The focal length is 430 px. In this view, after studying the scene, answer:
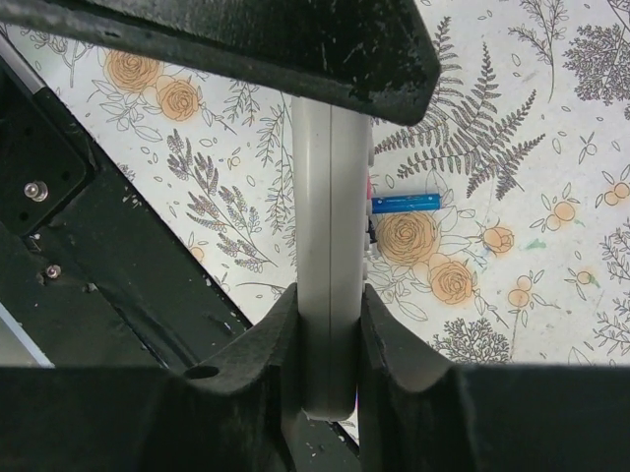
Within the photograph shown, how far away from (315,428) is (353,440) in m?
0.026

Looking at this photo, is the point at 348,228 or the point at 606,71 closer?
the point at 348,228

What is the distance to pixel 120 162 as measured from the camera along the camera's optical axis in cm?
29.1

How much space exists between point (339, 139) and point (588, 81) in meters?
0.245

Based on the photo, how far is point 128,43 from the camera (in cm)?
6.4

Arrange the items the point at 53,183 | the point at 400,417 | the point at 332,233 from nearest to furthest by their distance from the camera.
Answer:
the point at 400,417 < the point at 332,233 < the point at 53,183

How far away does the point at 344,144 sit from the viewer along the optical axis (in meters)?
0.089

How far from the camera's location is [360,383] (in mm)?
120

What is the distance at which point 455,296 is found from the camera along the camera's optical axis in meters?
0.265

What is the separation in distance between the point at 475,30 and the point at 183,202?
217mm

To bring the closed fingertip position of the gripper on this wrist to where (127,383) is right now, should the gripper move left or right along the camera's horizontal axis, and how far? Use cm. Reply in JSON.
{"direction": "left", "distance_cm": 2.0}

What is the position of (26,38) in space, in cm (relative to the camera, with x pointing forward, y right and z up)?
(29.9, -19.8, 13.5)

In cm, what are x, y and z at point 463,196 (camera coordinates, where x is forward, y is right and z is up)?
(26.4, 9.3, 2.5)

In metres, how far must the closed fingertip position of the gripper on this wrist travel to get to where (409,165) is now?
0.146

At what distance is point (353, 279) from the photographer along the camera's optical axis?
0.105 metres

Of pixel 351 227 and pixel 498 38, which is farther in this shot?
pixel 498 38

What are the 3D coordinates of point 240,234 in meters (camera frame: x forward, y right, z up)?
(0.281, -0.048, 0.001)

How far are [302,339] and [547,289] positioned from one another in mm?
207

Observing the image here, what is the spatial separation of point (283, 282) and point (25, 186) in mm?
184

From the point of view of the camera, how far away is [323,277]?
0.103m

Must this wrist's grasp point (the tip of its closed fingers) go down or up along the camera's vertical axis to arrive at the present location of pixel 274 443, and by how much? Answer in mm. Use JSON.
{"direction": "down", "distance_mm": 22}

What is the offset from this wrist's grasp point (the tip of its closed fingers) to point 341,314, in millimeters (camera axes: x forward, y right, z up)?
(-41, 2, 0)

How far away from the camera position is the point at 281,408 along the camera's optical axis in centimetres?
9.4

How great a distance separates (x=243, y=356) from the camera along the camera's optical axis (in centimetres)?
8.4

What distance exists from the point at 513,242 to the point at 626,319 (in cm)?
8.4

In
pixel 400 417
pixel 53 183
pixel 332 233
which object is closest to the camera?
pixel 400 417

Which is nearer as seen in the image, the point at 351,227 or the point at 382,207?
the point at 351,227
